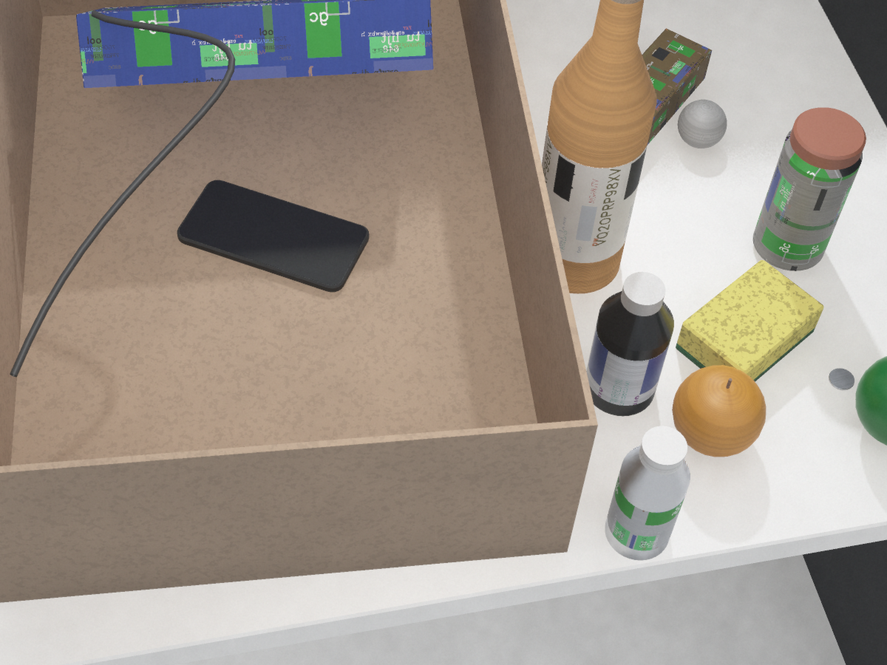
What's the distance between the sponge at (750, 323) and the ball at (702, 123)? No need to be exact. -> 213 mm
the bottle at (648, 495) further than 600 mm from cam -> yep
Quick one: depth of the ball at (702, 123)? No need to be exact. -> 1213 mm
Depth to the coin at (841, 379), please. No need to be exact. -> 1101 mm
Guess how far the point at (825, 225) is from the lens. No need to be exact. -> 1117 mm
